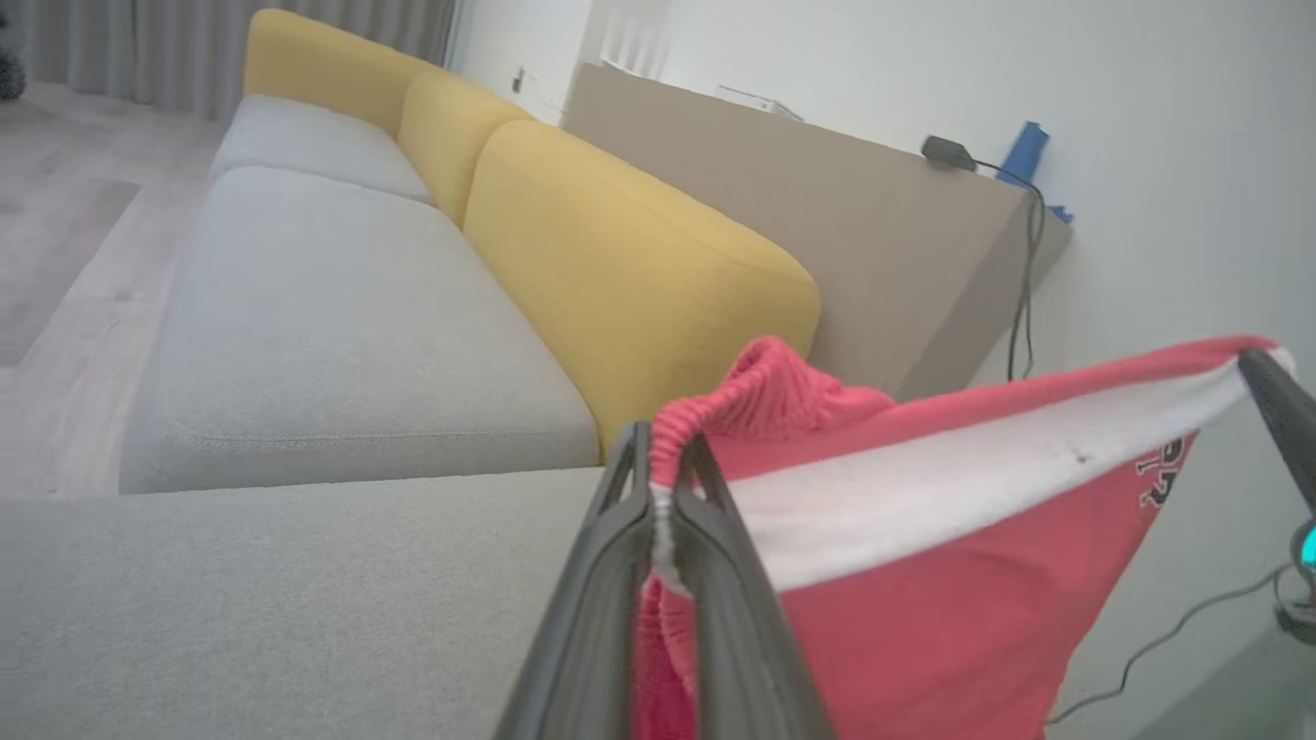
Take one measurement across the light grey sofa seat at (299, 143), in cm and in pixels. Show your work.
Physical span ≈ 55.7 cm
Edge pixels: (226, 135), (404, 156)
Apparent span = √((404 − 226)² + (156 − 135)²) = 179 px
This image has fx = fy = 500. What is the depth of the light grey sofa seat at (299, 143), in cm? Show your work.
Distance = focal length × physical span / apparent span = 500 × 55.7 / 179 = 155.6 cm
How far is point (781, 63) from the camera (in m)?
1.339
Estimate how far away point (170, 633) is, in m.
0.304
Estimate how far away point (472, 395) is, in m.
0.711
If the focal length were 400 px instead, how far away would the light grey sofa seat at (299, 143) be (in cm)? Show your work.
Distance = focal length × physical span / apparent span = 400 × 55.7 / 179 = 124.5 cm
